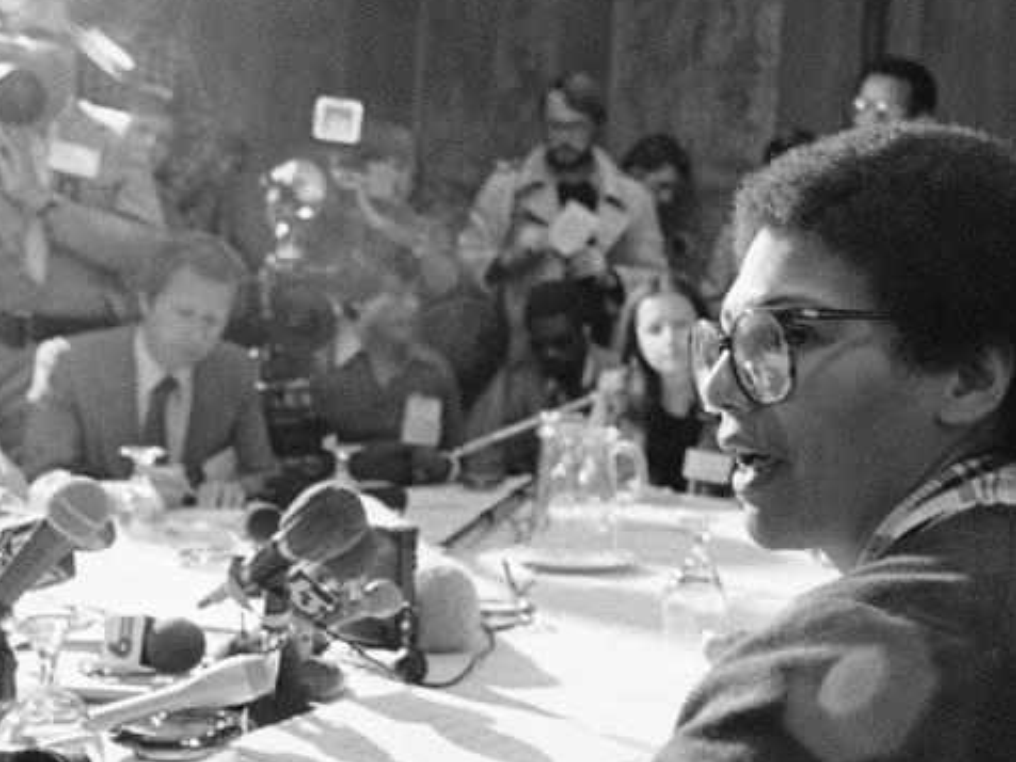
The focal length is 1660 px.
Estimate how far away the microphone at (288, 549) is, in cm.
175.2
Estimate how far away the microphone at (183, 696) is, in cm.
168.2
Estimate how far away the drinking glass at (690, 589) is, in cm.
234.0
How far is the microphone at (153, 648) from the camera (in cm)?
189.4
